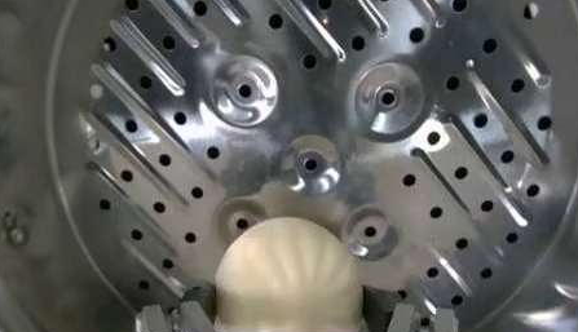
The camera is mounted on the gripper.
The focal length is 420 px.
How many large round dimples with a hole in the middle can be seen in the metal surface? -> There are five large round dimples.
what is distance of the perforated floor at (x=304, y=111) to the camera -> 8.7 inches
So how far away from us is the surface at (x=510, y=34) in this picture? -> 8.3 inches
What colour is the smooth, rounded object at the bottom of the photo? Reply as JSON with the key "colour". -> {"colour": "cream"}
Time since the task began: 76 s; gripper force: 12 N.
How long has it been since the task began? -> 76 seconds
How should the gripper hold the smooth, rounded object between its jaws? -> Grip it evenly on both sides with gentle pressure, so that it doesn't slip or get squashed.
